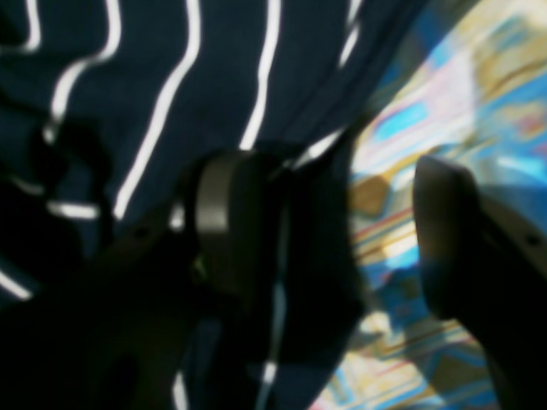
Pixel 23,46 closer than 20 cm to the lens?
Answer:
Yes.
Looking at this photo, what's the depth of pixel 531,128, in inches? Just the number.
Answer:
4.1
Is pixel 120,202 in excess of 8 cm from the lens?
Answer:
Yes.
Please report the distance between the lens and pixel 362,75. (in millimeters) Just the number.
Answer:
103
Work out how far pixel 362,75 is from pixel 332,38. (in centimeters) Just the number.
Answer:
1.3
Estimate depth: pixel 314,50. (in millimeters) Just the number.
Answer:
105
